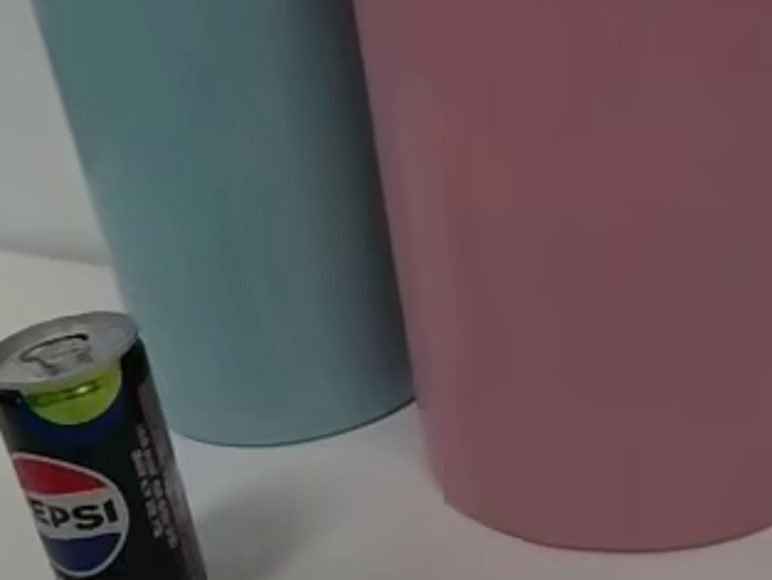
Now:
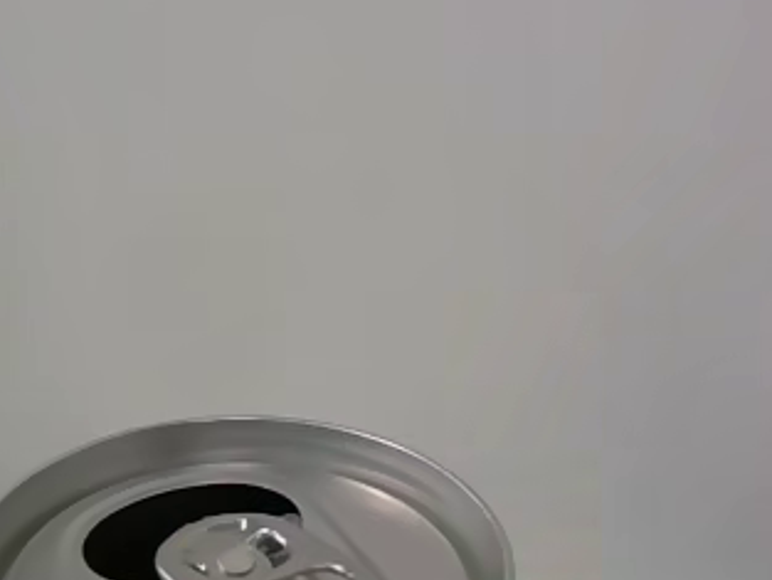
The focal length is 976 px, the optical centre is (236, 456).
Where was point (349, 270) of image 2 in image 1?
out of view
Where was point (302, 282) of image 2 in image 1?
out of view
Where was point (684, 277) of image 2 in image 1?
out of view
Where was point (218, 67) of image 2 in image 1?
out of view
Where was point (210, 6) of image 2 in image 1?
out of view
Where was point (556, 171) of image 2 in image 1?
out of view
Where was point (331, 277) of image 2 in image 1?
out of view
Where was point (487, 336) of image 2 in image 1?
out of view
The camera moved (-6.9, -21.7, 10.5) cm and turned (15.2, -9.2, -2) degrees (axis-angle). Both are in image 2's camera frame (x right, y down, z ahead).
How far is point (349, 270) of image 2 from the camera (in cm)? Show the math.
Match in image 1: out of view, so can't triangulate
Depth ≈ 49.6 cm
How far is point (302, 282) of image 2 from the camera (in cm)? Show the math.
Match in image 1: out of view, so can't triangulate
Depth ≈ 52.8 cm
